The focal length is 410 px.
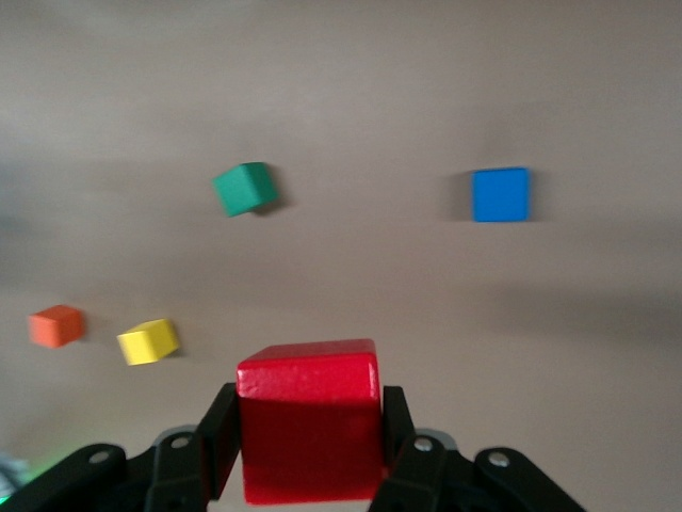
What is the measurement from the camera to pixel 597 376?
45.5cm

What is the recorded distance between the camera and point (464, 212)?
455 millimetres

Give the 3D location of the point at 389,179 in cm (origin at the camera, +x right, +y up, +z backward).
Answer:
(5.2, 8.9, -47.2)

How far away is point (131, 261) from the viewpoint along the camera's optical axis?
24.51 inches

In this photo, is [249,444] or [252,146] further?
[252,146]

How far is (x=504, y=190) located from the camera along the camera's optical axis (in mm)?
390

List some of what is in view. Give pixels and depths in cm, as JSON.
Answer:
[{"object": "red block", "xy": [308, 433], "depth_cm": 14.4}]

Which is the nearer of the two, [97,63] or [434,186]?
[434,186]

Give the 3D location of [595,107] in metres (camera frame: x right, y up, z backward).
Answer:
(0.242, 0.145, -0.393)

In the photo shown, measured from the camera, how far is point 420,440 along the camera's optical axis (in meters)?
0.116

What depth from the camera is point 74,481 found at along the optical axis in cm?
9.8

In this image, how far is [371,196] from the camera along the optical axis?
1.585ft

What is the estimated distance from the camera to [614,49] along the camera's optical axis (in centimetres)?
37.8

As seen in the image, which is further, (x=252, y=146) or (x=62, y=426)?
(x=62, y=426)

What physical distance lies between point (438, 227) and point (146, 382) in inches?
21.24

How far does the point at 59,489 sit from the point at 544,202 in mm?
446

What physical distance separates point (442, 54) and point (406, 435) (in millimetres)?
408

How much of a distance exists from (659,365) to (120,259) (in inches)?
28.02
